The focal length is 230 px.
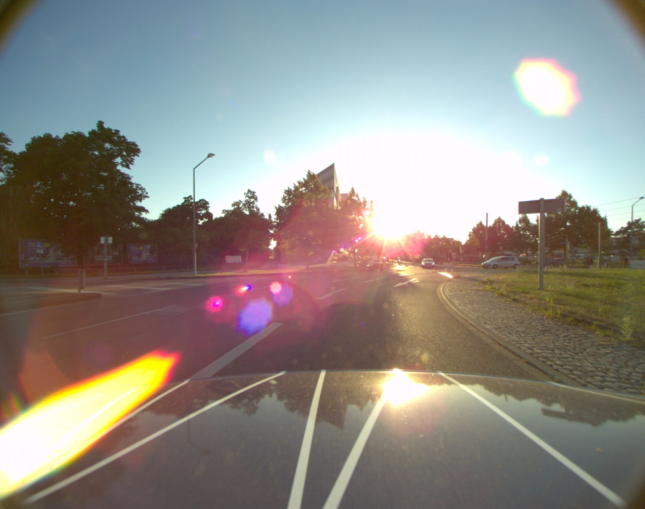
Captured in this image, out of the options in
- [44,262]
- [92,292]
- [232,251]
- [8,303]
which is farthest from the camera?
[232,251]

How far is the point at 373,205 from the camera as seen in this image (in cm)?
3509

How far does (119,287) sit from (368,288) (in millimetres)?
15070

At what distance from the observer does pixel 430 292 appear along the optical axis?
9913 millimetres

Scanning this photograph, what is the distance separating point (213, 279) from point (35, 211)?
19144 millimetres

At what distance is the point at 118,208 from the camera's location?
73.5ft

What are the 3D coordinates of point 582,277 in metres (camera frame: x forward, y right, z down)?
(11.86, 13.56, 1.09)

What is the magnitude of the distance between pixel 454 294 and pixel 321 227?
20.7 m

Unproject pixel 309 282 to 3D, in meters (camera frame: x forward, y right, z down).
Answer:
(14.84, -0.93, 1.66)

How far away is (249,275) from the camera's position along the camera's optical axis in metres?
20.6

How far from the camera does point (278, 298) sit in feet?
29.8

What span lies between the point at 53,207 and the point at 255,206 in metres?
20.7

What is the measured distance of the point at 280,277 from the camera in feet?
62.8

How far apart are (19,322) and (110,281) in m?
14.1

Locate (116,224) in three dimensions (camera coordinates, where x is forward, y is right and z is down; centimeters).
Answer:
(2281, -2087, -324)

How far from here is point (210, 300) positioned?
8986mm

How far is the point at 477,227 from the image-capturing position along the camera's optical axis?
76.2 metres

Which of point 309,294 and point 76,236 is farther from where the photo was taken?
point 76,236

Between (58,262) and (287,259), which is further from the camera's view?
(287,259)

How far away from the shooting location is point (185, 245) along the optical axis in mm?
32915

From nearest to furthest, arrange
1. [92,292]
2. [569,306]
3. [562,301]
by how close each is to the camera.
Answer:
[569,306] < [562,301] < [92,292]

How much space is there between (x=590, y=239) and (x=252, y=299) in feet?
211
